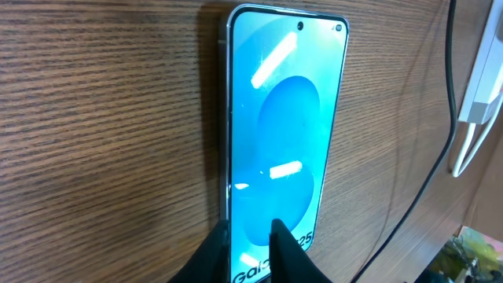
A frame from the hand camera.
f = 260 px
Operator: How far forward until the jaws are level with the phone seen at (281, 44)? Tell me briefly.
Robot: 36 mm.
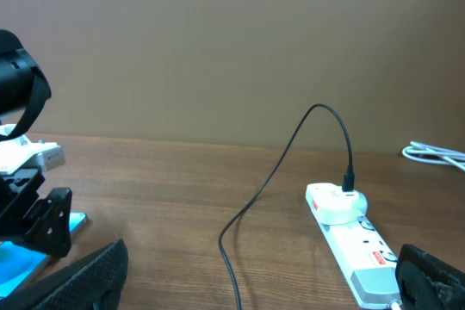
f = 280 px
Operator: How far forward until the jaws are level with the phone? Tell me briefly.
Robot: 146 mm.
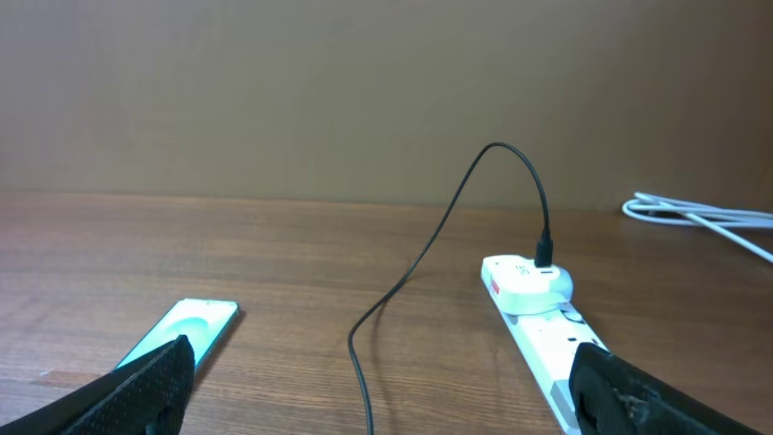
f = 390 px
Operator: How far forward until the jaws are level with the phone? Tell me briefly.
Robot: 225 mm.
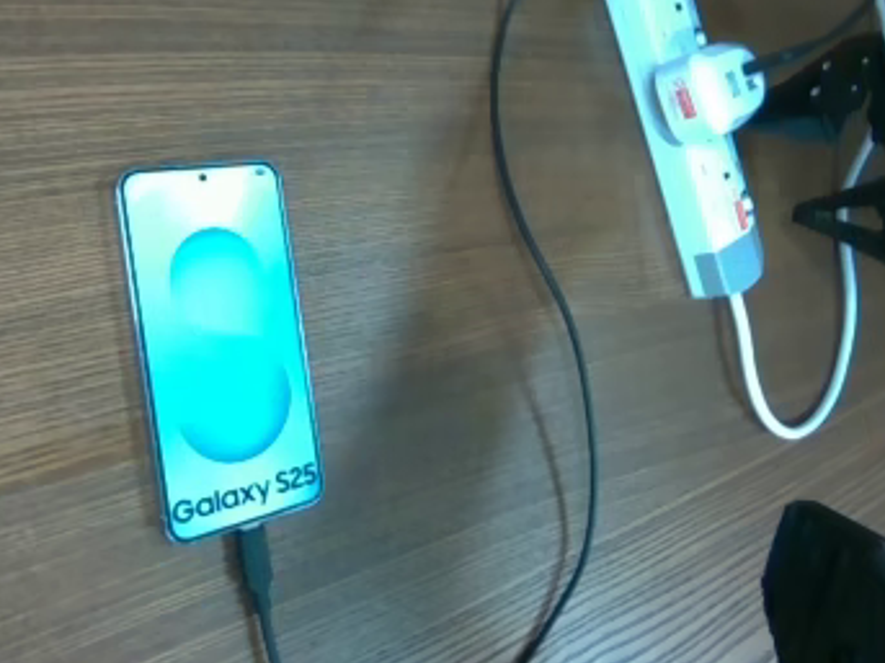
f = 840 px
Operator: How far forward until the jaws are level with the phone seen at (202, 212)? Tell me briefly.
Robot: 236 mm.
